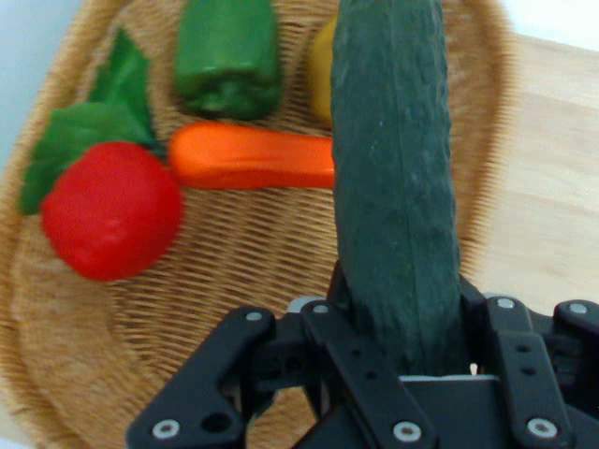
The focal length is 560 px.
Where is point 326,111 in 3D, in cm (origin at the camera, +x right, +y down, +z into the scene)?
(1.6, -7.0, 35.2)

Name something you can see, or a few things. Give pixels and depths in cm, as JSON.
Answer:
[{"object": "green pepper", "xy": [226, 56], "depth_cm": 34.4}, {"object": "basket", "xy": [235, 271], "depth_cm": 36.5}, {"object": "orange carrot", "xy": [248, 155], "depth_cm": 35.2}, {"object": "cucumber", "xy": [393, 168], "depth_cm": 15.3}]

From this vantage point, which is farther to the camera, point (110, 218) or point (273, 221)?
point (273, 221)

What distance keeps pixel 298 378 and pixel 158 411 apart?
47 millimetres

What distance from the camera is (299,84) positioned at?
39.5 centimetres

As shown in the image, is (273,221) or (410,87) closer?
(410,87)

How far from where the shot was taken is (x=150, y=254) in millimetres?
334

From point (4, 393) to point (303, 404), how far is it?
6.23 inches

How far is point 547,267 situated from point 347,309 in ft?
0.814

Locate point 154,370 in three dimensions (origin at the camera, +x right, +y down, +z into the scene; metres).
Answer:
(-0.089, 0.091, 0.351)

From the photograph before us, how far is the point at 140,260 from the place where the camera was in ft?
1.086

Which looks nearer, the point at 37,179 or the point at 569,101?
the point at 37,179

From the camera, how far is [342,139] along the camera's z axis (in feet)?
0.537

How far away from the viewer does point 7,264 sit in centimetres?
31.8

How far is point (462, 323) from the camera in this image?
0.154 metres

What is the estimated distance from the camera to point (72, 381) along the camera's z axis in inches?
12.85

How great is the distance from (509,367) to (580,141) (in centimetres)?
31.6

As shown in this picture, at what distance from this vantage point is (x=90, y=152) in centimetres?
32.5
